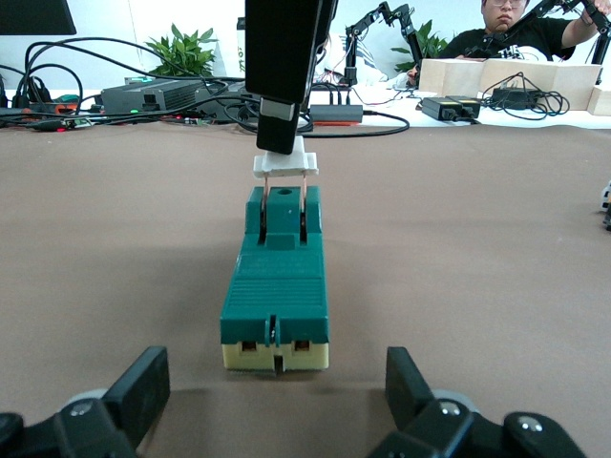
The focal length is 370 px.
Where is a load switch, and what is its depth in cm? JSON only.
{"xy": [278, 297], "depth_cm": 15.4}
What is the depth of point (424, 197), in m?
0.332
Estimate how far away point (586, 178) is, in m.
0.374
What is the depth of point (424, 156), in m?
0.455
